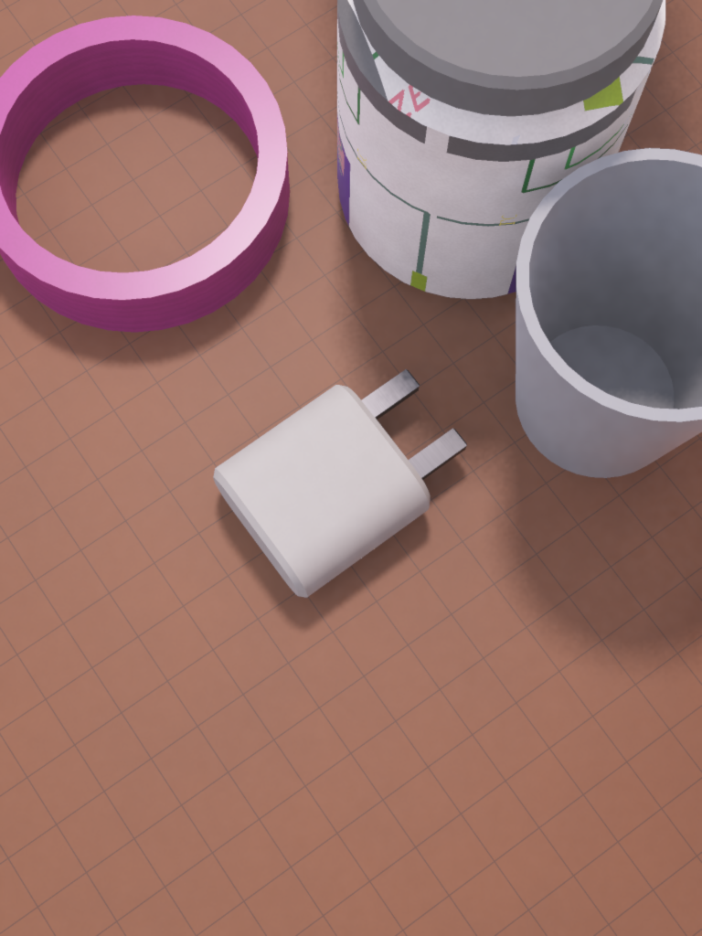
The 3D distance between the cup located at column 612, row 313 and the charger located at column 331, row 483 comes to 10cm.
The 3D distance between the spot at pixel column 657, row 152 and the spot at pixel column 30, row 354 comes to 19cm.
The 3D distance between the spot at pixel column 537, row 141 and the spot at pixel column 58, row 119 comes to 18cm.
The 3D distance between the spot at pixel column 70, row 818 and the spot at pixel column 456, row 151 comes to 20cm.
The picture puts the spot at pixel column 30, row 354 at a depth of 40cm.
